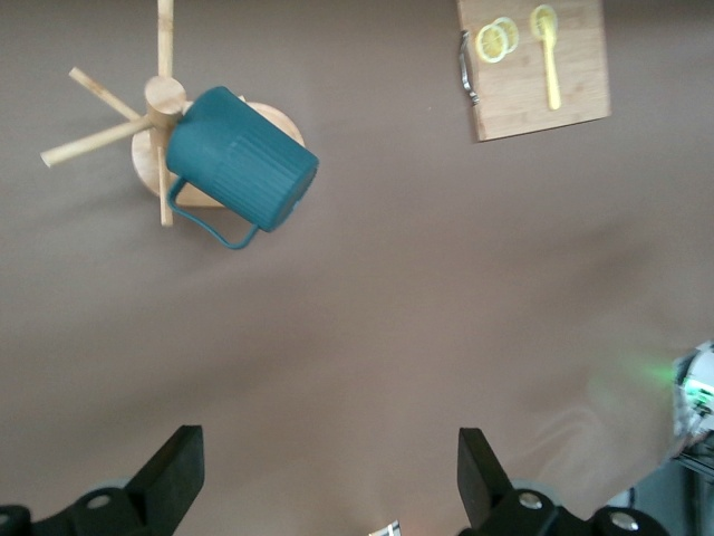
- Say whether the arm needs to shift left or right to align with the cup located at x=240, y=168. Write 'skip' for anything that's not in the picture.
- left
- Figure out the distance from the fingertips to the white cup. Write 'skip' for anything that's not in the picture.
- skip
